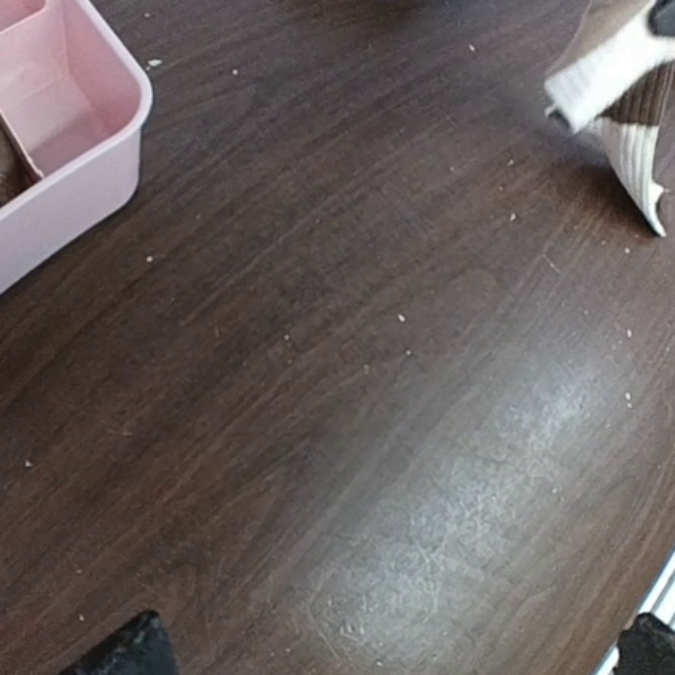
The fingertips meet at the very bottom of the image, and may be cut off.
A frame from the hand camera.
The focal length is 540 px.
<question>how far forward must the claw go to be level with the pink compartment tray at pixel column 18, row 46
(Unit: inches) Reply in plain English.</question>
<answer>The approach depth from the fingertips to the pink compartment tray at pixel column 18, row 46 is about 7.6 inches.</answer>
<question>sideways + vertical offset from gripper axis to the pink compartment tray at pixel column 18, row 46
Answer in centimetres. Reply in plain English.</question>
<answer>The in-plane displacement from the gripper axis to the pink compartment tray at pixel column 18, row 46 amounts to 20.5 centimetres left and 16.4 centimetres up.</answer>
